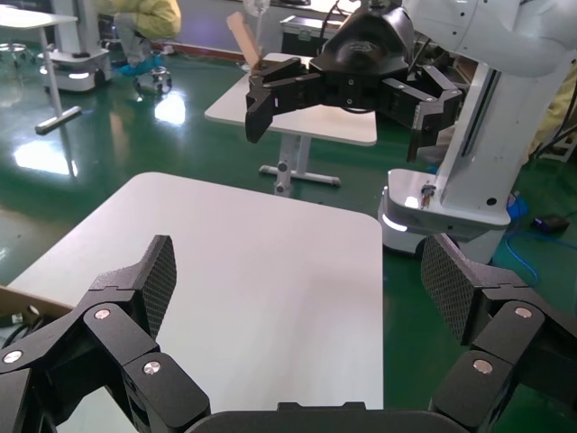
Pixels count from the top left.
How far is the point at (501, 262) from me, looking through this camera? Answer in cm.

201.4 cm.

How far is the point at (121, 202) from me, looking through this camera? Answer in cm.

81.3 cm.

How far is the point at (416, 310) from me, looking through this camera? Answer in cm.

163.6 cm.

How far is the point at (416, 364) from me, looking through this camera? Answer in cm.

141.8 cm.

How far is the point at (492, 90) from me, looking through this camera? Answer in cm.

144.4 cm.

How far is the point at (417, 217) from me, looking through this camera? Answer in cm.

173.3 cm.

